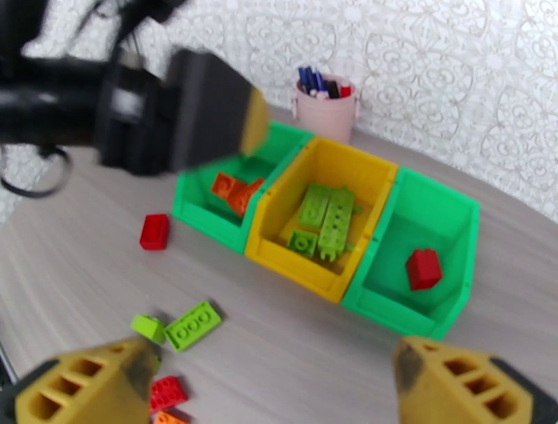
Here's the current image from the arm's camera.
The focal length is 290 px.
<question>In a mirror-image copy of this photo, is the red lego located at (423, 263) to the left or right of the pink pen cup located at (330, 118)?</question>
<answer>left</answer>
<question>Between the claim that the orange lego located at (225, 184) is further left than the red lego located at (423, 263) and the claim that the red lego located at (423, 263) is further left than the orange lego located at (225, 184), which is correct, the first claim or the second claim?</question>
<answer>the first claim</answer>
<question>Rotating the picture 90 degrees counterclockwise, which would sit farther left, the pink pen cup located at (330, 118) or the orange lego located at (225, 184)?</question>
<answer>the pink pen cup</answer>
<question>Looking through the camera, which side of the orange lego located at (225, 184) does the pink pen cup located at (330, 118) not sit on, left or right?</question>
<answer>left</answer>
